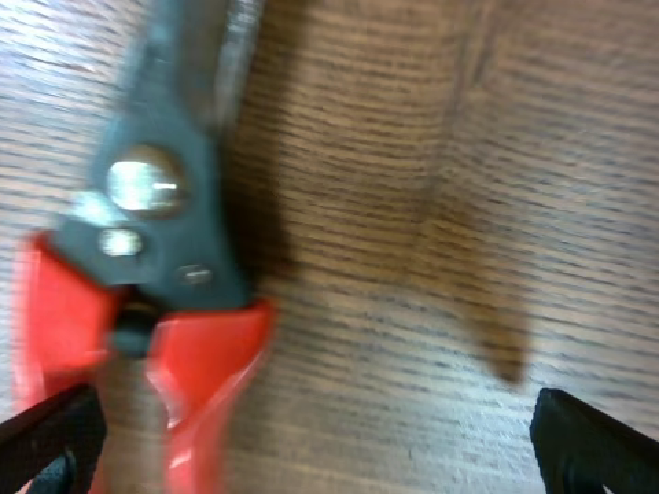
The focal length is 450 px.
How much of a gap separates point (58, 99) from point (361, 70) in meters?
0.060

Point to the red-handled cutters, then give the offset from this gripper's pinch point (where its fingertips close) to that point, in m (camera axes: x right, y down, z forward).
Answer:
(165, 261), offset (-0.028, -0.032, -0.013)

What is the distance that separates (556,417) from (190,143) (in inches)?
3.36

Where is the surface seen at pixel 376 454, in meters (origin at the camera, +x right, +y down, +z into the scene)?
(0.012, 0.054, 0.115)

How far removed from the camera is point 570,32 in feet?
0.260

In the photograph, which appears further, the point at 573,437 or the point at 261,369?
the point at 261,369

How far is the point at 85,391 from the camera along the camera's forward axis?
0.087 meters

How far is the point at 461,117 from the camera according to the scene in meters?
0.085

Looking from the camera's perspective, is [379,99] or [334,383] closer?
[379,99]

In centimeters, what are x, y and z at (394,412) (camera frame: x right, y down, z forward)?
(1.6, 4.1, 11.0)

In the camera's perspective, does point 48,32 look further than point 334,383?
No

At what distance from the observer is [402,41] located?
0.265 ft

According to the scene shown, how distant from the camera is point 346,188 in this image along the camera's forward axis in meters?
0.090

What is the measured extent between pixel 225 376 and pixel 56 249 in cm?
4.1

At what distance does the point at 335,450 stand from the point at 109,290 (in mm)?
69

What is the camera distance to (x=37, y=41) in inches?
3.24

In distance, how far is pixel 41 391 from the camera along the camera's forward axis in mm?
86

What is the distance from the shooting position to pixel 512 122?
0.085 metres
